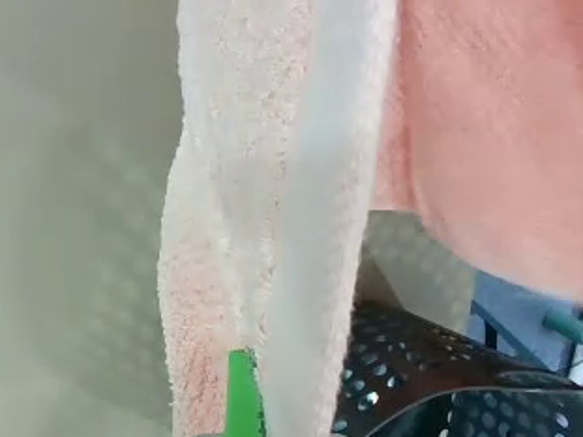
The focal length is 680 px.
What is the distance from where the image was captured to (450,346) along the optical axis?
44.2 centimetres

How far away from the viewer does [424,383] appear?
389mm

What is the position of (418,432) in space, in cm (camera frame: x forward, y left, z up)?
(62.7, -12.5, -20.5)

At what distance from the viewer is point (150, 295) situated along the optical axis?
0.510m

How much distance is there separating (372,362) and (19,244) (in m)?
0.264

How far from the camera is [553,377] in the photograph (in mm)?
408

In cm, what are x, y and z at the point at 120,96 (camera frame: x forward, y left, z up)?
(46.7, 12.1, 8.7)

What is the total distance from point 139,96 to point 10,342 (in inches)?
8.27

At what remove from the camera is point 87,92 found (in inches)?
18.03

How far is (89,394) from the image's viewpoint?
0.511m

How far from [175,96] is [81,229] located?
119 mm

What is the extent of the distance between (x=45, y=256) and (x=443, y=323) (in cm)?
35.8

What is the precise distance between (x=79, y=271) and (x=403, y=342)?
0.790 feet

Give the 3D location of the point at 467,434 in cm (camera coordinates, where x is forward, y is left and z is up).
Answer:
(58.8, -16.3, -19.6)

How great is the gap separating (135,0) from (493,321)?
4.694ft

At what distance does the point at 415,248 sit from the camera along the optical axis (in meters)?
0.585

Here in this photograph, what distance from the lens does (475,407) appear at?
1.913 ft

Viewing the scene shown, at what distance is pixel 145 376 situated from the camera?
0.525 meters
